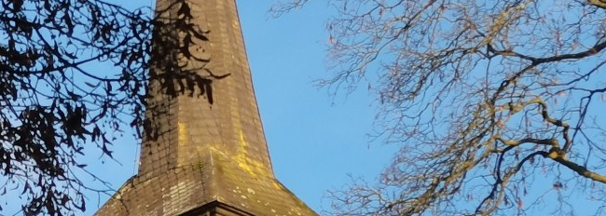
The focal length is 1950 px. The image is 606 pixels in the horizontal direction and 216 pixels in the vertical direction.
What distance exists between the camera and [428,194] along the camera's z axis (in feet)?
42.6

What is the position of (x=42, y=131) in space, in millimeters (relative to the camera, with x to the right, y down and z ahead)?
(-1376, 125, 10245)

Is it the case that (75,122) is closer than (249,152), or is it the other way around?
(75,122)

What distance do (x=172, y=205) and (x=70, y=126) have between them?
17.9 m

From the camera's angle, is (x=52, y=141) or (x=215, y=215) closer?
(x=52, y=141)

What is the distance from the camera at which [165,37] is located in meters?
10.2

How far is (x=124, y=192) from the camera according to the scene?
97.0 ft

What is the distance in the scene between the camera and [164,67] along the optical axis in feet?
32.9

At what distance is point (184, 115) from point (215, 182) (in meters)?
2.12

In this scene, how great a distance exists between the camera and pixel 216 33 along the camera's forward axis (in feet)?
99.4

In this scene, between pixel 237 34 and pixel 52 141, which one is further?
pixel 237 34

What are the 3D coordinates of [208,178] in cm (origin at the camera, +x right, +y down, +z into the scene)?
(-137, 102, 2823)

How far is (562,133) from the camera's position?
13.1 metres

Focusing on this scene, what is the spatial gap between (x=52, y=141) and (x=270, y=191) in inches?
754

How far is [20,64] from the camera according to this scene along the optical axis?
33.0ft

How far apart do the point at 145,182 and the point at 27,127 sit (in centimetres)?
1900

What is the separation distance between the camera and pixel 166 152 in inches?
1157

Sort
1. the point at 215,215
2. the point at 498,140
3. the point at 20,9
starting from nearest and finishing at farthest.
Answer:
the point at 20,9
the point at 498,140
the point at 215,215

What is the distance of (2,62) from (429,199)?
12.7 feet

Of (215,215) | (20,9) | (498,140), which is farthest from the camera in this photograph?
(215,215)

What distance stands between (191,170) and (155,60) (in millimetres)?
18715

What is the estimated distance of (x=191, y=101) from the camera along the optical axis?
29.5 m

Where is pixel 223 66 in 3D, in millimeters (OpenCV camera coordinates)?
(-1242, -647, 30397)
